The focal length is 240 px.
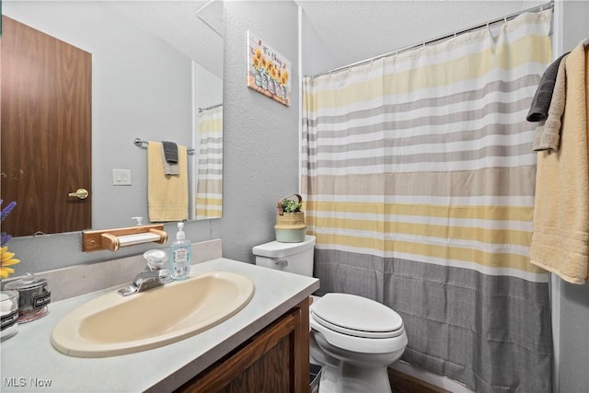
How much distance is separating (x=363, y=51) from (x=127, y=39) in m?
1.84

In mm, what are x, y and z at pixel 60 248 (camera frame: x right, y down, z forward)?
(-598, 131, 622)

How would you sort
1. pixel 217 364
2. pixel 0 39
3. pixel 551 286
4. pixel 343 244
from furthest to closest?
pixel 343 244 → pixel 551 286 → pixel 0 39 → pixel 217 364

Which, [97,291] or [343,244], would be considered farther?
[343,244]

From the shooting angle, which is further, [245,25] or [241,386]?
[245,25]

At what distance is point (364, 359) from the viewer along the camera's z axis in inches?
39.6

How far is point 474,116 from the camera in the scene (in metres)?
1.22

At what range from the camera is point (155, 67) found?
32.4 inches

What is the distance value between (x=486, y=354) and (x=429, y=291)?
1.10 feet

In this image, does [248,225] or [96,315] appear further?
[248,225]

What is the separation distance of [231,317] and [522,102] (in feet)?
4.77

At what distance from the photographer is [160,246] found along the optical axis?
84cm

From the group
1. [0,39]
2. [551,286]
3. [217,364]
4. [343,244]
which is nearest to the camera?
[217,364]

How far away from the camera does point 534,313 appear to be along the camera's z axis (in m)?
1.06

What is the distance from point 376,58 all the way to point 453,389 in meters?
1.86

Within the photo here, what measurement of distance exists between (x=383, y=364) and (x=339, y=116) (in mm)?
1363

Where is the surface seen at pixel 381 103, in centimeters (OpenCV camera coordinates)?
(51, -55, 144)

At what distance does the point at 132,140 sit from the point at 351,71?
4.36 feet

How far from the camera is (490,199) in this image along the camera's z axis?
1.13 m

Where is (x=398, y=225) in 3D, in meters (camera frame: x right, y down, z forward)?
(0.60, 0.16, 1.40)

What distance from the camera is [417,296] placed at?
4.40 ft

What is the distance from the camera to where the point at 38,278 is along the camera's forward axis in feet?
1.82

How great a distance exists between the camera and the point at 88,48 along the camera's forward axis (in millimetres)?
665
